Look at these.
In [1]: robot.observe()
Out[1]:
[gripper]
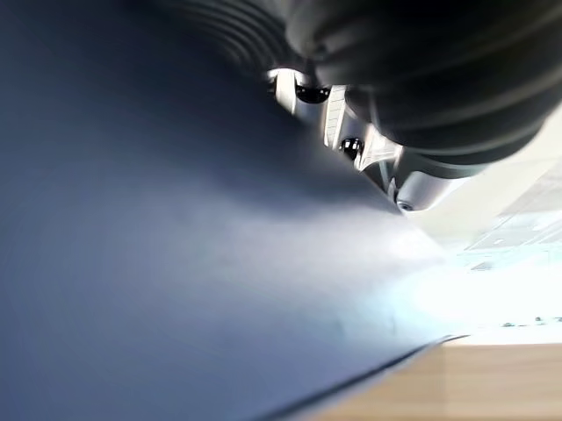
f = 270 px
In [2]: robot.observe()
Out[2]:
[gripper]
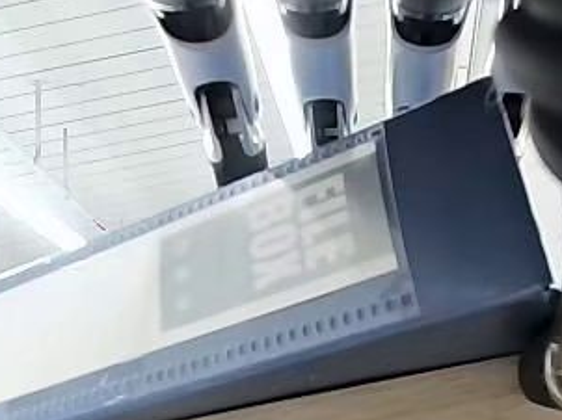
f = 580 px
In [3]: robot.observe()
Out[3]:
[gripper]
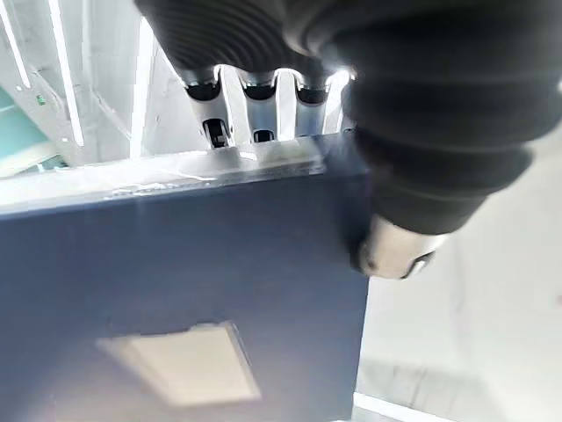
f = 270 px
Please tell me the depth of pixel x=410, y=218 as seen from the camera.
90 millimeters
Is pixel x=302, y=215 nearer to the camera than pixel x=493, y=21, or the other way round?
Pixel x=493, y=21
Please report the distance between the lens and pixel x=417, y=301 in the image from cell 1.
124 millimeters
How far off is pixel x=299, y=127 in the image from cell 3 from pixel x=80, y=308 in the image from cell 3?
127 millimeters
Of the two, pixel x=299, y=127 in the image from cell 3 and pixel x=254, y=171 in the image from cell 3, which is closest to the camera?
Pixel x=254, y=171 in the image from cell 3
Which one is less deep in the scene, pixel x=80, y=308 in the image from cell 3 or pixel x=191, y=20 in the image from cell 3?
Pixel x=191, y=20 in the image from cell 3
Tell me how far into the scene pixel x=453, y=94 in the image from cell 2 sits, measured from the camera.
115 millimeters
